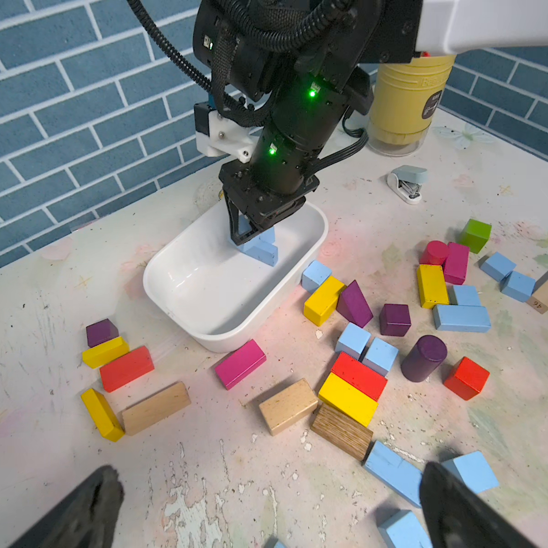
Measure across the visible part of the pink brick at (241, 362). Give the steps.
Physical span ≈ 5.8 cm
Edge pixels: (220, 379), (260, 349)
Span in the image = √((260 − 220)² + (379 − 349)²) = 50 px
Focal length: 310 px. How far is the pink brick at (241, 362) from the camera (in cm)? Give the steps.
Depth = focal length × physical span / span in the image = 310 × 5.8 / 50 = 36.0 cm
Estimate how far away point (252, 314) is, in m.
0.354
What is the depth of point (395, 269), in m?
0.448
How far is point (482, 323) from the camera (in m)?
0.379
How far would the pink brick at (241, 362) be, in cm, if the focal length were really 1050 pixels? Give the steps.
Depth = focal length × physical span / span in the image = 1050 × 5.8 / 50 = 121.8 cm
